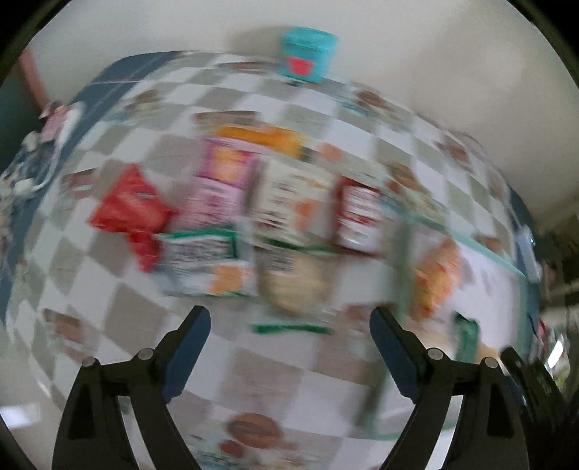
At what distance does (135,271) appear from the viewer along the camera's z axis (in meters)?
0.179

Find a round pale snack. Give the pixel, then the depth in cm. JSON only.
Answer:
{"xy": [294, 286], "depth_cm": 17.4}

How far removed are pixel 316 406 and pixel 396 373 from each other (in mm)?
129

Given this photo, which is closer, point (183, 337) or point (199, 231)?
point (183, 337)

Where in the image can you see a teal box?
(307, 54)

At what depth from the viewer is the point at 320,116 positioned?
0.270 meters

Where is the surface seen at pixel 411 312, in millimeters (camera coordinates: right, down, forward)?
(121, 63, 188)

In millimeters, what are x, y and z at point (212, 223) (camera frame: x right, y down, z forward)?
(-62, -21, 174)

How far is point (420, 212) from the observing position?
9.51 inches

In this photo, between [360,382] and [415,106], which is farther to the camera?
[415,106]

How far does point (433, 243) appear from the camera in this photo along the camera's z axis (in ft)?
0.748

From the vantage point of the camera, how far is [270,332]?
0.593ft

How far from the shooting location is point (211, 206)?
17.2 centimetres

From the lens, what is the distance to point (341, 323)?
0.191m

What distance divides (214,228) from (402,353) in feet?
0.474

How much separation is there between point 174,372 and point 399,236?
0.240 metres

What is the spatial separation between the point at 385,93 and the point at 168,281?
0.462 m

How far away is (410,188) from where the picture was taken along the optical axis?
251 mm

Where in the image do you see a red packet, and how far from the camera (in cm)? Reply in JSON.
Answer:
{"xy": [128, 206], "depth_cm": 15.1}

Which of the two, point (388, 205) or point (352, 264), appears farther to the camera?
point (388, 205)
